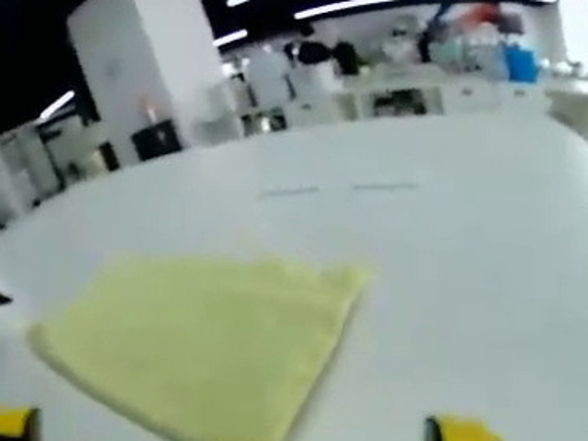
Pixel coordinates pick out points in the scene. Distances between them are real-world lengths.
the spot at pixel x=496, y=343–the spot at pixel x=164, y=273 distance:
38.0cm
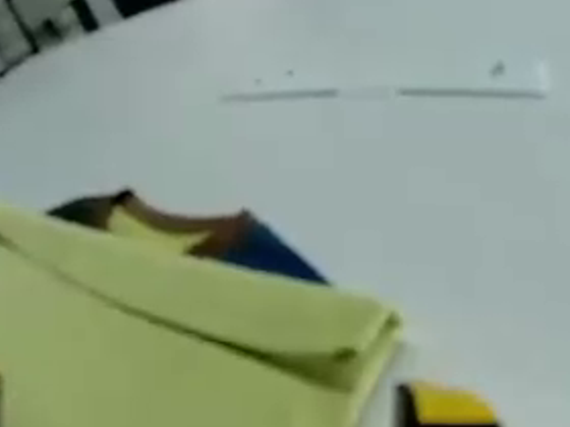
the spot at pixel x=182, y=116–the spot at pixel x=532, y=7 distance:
41.3cm
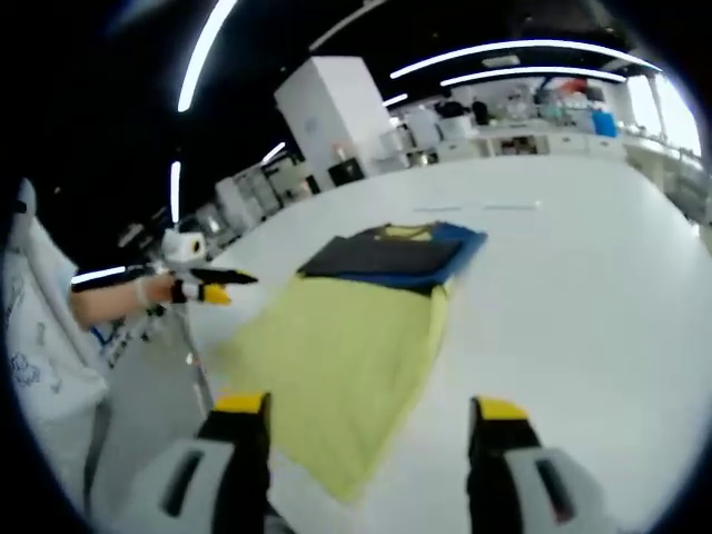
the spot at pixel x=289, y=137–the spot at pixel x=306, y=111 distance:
58.7cm
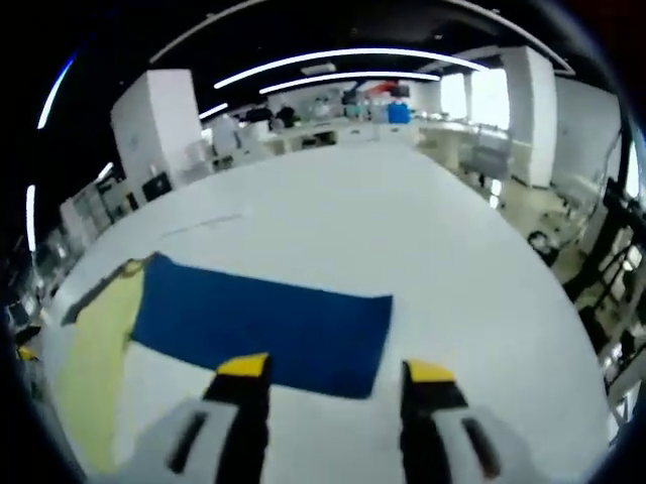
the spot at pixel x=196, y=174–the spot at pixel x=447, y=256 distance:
332.3cm
